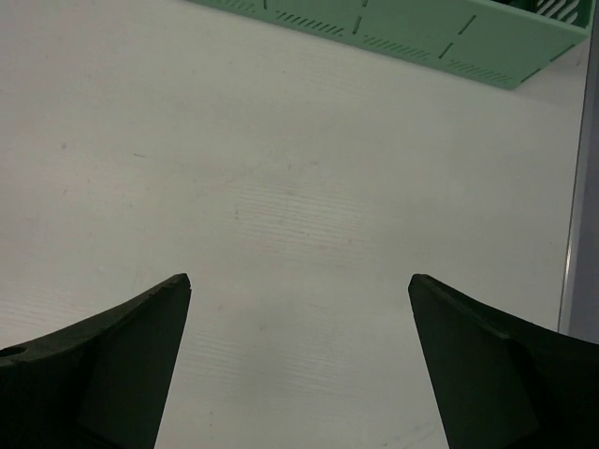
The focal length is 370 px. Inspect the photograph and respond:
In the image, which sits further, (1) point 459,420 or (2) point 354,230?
(2) point 354,230

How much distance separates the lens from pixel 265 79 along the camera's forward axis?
0.328m

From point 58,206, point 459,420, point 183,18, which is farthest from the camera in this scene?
point 183,18

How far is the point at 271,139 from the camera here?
324mm

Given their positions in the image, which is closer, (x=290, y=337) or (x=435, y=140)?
(x=290, y=337)

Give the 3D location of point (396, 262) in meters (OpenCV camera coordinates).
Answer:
(0.081, 0.031, 0.325)

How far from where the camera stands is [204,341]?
0.997 ft

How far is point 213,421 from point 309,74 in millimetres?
309

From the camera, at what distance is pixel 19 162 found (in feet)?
0.994

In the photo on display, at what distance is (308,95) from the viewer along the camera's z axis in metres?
0.330

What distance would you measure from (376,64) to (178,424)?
0.356 meters

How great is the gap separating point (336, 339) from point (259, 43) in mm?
271

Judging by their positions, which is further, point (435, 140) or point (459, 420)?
point (435, 140)

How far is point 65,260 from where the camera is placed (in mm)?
300

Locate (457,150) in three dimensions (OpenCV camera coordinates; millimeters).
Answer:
(142, -71, 339)

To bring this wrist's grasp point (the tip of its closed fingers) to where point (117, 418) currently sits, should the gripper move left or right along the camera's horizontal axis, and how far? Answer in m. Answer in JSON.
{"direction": "left", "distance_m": 0.045}

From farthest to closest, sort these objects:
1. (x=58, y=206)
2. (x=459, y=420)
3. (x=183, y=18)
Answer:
(x=183, y=18), (x=58, y=206), (x=459, y=420)

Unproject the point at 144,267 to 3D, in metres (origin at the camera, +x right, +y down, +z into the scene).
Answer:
(-0.133, 0.034, 0.305)

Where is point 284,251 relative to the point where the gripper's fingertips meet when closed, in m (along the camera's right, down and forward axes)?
(-0.014, -0.003, 0.168)

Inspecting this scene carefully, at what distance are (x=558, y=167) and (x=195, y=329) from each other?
0.364 m

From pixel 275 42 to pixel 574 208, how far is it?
12.58 inches

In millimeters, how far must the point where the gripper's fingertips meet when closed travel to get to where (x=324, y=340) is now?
181

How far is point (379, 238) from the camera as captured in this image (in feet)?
1.067

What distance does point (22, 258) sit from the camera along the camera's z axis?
297 mm

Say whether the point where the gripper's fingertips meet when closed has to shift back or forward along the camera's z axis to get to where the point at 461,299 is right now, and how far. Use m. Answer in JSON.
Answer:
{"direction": "back", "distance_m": 0.039}

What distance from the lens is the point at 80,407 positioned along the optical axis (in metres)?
0.076

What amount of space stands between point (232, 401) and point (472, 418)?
0.248 metres
